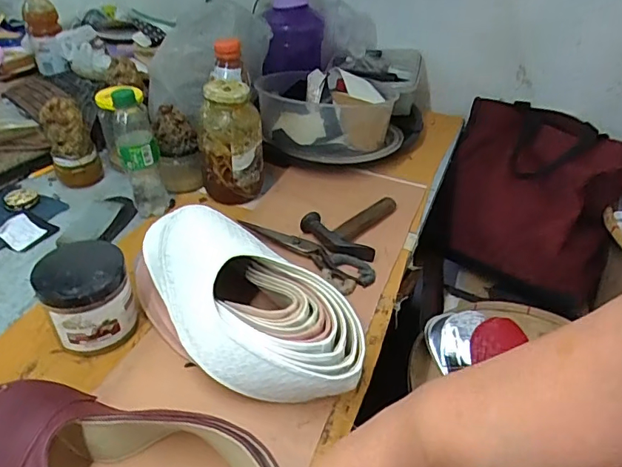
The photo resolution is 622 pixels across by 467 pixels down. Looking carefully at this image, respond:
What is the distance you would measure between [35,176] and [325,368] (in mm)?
614

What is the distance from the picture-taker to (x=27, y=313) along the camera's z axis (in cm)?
58.4

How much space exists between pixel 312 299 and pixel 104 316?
220mm

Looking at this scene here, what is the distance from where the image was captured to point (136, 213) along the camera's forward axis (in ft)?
2.392

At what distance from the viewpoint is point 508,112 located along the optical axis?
102.4 centimetres

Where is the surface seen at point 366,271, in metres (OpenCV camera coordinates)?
(0.074, 0.050, 0.654)

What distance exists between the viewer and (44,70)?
1.063 metres

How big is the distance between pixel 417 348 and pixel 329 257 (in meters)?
0.290

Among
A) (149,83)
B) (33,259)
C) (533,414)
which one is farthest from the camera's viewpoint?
(149,83)

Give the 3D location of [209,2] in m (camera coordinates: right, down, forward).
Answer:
(-0.195, -0.445, 0.953)

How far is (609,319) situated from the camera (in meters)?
0.194

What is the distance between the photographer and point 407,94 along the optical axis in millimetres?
992

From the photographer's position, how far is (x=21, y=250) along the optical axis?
0.673m

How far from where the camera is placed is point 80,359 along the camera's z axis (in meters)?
0.542

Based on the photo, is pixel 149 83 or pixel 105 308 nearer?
pixel 105 308

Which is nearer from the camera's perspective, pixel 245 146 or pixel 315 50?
pixel 245 146

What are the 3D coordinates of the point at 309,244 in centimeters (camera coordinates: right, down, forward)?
(-0.3, 1.5, 68.3)

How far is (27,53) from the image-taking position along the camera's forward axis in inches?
43.07

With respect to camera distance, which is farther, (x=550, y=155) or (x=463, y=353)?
(x=550, y=155)

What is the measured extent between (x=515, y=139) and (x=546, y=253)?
0.250m

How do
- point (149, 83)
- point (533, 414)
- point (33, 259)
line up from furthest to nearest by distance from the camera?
point (149, 83) > point (33, 259) > point (533, 414)

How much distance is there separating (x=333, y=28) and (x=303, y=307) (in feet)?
2.083

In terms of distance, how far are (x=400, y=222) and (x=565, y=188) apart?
0.343 metres
